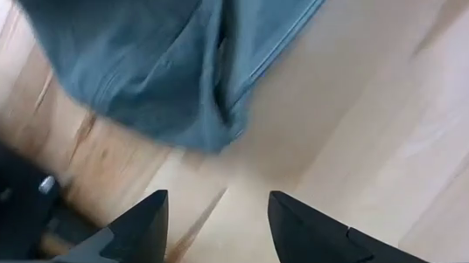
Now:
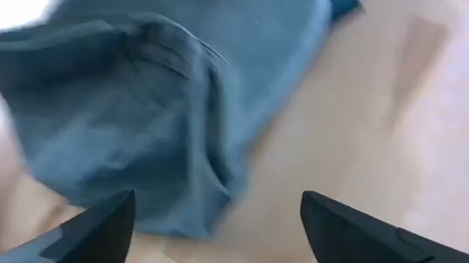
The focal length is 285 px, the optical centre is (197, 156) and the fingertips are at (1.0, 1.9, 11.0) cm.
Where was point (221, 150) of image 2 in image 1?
[227, 94]
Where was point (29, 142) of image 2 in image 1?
[58, 61]
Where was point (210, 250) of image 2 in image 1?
[220, 161]
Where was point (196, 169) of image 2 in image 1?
[204, 106]
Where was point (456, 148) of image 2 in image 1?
out of view
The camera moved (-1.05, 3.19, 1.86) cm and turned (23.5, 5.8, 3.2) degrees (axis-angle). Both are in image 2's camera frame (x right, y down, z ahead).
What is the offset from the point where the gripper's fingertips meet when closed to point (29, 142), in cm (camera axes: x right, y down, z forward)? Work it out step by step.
Same point in image 1: (58, 61)
Lens distortion: small
Without the rotation = (58, 61) rotated by (-23.5, -5.8, -3.2) degrees = (25, 188)
Parallax in y = 188 - 142 = 46 px
Pixels from centre = 188 - 156 = 32 px
Depth = (focal length * move down - pixels from centre * move ahead) / parallax = (285 * 3.19 - 32 * 1.86) / 46 = (909.15 - 59.52) / 46 = 849.63 / 46 = 18.5 cm
Right of the camera = (x - centre x) * depth / focal length = (29 - 197) * 18.5 / 285 = -10.9 cm
Down from the camera = (y - centre y) * depth / focal length = (142 - 156) * 18.5 / 285 = -0.9 cm
From the fingertips = (right, down, depth) - fingertips = (-10.9, -0.9, 18.5) - (1.0, 1.9, 11.0) = (-11.9, -2.8, 7.5) cm
Is that point where the fingertips would close? no
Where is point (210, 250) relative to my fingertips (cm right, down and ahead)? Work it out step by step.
Same point in image 1: (220, 161)
Lens distortion: small
Without the rotation = (220, 161) rotated by (-23.5, -5.8, -3.2) degrees = (195, 285)
Parallax in y = 285 - 250 = 35 px
Pixels from centre = 285 - 156 = 129 px
Depth = (focal length * move down - pixels from centre * move ahead) / parallax = (285 * 3.19 - 129 * 1.86) / 35 = (909.15 - 239.94) / 35 = 669.21 / 35 = 19.1 cm
Right of the camera = (x - centre x) * depth / focal length = (210 - 197) * 19.1 / 285 = 0.9 cm
Down from the camera = (y - centre y) * depth / focal length = (250 - 156) * 19.1 / 285 = 6.3 cm
From the fingertips = (right, down, depth) - fingertips = (0.9, 6.3, 19.1) - (1.0, 1.9, 11.0) = (-0.1, 4.4, 8.1) cm
Is that point where the fingertips would close? no
